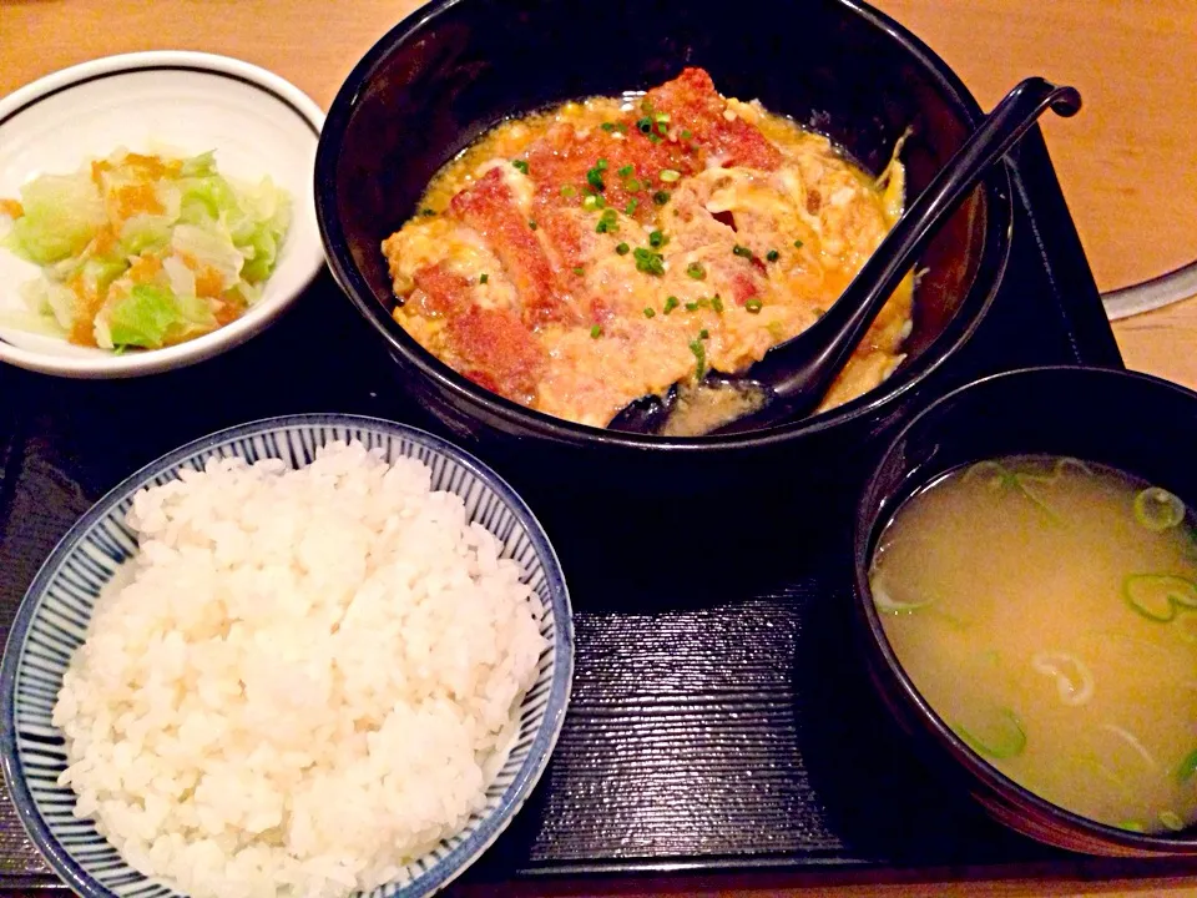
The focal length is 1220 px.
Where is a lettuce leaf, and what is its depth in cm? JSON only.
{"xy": [157, 318], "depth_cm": 34.8}
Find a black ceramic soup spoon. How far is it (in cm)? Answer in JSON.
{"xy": [869, 287], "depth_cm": 32.7}
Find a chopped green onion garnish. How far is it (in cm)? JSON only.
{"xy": [998, 737], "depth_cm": 27.7}
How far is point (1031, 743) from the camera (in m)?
0.277
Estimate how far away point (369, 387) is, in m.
0.357
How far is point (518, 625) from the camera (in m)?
0.295
